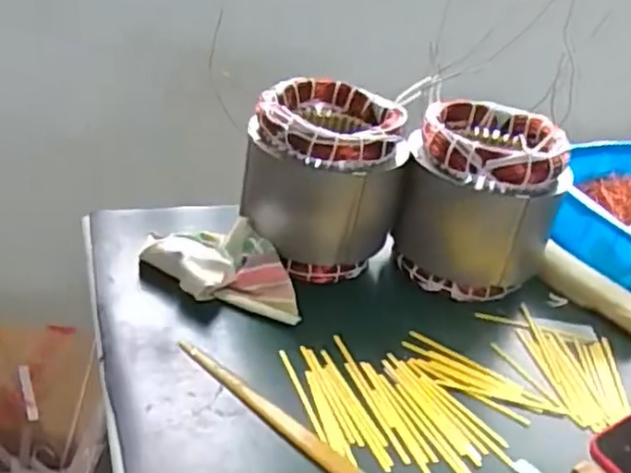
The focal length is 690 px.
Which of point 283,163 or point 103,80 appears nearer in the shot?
point 283,163

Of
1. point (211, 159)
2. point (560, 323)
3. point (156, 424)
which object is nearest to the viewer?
point (156, 424)

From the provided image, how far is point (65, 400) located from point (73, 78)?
0.74 m

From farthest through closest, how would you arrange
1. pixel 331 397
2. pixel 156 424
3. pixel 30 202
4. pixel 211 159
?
1. pixel 211 159
2. pixel 30 202
3. pixel 331 397
4. pixel 156 424

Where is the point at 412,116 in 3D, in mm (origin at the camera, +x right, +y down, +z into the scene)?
(94, -116, 673)

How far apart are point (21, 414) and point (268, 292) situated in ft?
1.91

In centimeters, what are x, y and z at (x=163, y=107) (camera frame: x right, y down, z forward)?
(-32.9, -27.9, 147.1)

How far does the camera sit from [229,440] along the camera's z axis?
0.50 metres

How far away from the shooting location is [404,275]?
0.71 metres

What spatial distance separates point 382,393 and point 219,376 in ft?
0.44

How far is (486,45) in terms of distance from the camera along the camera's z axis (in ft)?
4.56

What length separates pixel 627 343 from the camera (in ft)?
2.27

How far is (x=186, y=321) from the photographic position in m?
0.62

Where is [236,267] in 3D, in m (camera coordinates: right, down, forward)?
(-0.074, 0.029, 0.643)

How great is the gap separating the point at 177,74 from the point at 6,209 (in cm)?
44.4

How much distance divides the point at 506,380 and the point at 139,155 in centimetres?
116.8

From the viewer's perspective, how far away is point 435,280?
0.69m

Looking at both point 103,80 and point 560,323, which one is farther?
point 103,80

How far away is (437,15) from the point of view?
1.35 meters

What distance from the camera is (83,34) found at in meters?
1.33

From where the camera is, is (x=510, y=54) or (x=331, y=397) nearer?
(x=331, y=397)

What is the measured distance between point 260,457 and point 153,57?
3.428 ft

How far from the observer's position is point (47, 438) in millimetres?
1015
